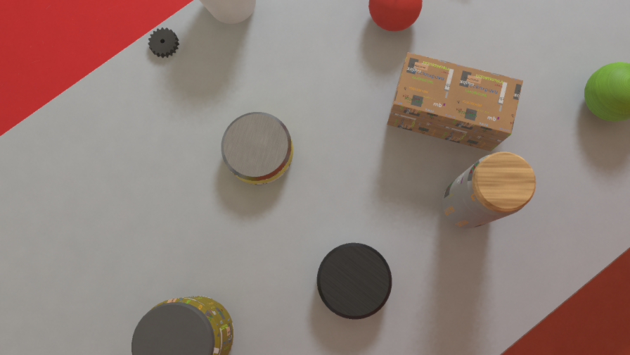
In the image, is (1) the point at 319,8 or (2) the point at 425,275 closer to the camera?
(2) the point at 425,275

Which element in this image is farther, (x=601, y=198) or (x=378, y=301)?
(x=601, y=198)

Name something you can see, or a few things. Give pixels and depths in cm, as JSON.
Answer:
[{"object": "gear", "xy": [163, 42], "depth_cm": 68.2}, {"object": "can", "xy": [257, 148], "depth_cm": 61.4}, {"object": "box", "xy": [455, 102], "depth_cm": 57.1}]

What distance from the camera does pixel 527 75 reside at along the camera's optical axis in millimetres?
655

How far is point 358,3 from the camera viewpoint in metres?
0.683

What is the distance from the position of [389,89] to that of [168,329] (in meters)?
0.384

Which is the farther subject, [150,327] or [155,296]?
[155,296]

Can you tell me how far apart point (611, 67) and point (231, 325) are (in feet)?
1.734

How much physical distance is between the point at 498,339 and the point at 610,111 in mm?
292

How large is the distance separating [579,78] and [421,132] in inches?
8.36

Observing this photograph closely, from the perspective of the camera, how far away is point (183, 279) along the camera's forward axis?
0.623 m

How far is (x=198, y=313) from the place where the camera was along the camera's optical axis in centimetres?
51.5

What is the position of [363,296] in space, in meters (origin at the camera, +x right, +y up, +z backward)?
(0.054, -0.132, -0.576)

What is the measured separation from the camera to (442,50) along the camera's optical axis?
0.666 m

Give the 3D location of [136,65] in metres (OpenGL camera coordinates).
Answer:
(-0.234, 0.146, -0.678)

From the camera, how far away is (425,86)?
0.576 meters

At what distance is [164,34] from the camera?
0.674 metres

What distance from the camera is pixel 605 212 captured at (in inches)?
24.34
